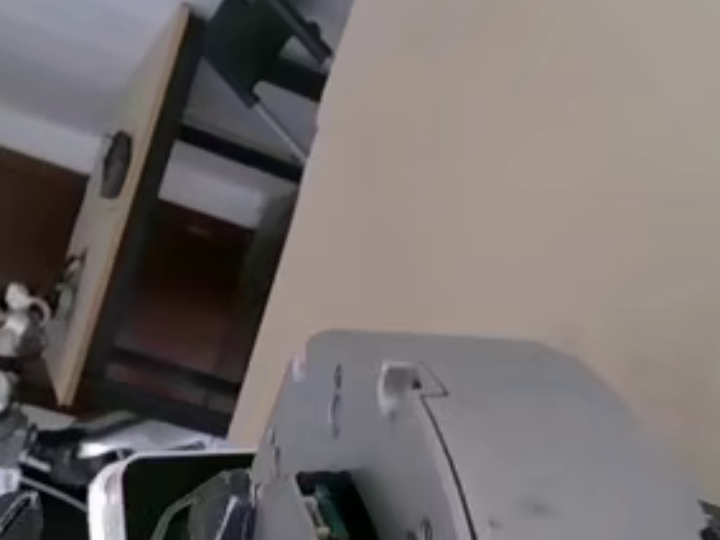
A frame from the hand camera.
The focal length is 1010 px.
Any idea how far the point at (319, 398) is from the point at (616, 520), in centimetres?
3.5

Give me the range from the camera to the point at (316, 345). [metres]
0.116

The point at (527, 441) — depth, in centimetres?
9.4

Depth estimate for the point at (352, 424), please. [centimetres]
10.3

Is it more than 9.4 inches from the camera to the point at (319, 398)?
no

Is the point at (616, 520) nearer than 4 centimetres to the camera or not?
no

